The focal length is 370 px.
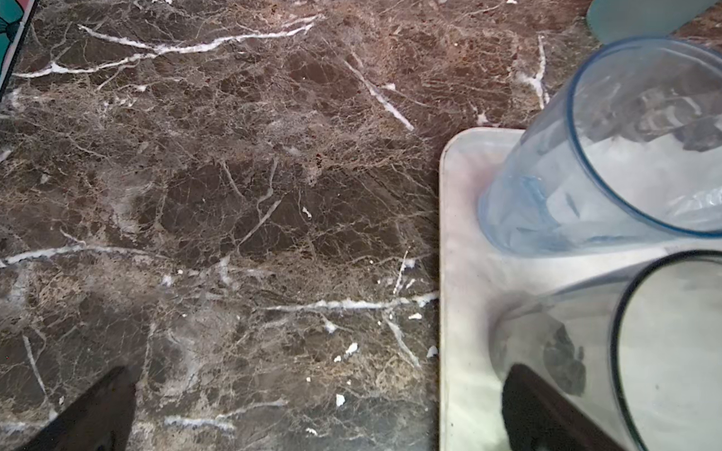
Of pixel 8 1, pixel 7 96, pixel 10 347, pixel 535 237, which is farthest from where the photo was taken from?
pixel 8 1

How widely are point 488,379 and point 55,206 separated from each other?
347mm

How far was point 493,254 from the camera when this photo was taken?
0.962ft

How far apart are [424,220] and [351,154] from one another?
2.96 inches

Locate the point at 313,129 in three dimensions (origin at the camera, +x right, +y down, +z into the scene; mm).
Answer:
(-41, -76, 307)

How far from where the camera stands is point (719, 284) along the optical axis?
0.167 m

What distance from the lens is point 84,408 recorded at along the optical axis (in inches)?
3.02

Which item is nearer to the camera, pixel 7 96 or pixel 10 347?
pixel 10 347

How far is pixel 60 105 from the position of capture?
295 mm

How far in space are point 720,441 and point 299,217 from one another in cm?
23.9

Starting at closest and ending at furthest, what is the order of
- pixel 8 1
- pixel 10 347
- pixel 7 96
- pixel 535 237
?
pixel 535 237, pixel 10 347, pixel 7 96, pixel 8 1

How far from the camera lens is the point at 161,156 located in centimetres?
29.3

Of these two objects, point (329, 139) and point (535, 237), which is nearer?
point (535, 237)

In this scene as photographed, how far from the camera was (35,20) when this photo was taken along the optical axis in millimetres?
310

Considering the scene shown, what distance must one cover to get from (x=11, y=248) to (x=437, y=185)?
0.339 metres

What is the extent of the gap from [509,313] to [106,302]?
0.922ft

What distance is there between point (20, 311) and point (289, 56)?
0.284 m

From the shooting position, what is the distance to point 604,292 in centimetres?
16.1

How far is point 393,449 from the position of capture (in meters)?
0.266

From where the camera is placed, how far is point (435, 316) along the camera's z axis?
285 millimetres

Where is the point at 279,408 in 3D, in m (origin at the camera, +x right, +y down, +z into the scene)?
(-0.057, 0.113, 0.265)

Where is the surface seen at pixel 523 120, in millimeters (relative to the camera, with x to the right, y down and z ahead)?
(132, -83, 321)

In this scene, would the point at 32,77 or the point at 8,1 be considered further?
the point at 8,1
